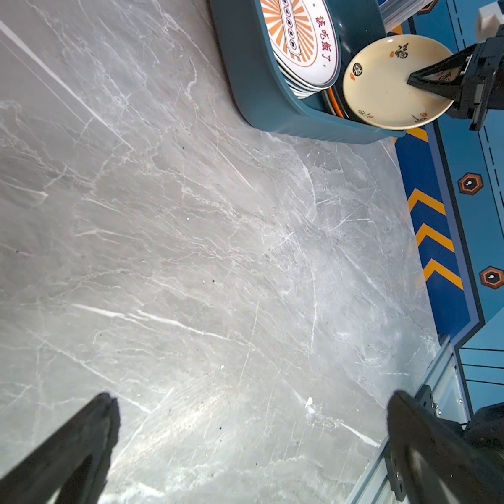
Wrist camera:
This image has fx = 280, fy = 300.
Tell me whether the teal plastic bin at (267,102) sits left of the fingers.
no
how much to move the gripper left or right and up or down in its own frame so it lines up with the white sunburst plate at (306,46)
right: 7.2 centimeters, then up: 13.9 centimeters
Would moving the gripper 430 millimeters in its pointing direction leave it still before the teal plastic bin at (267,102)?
no
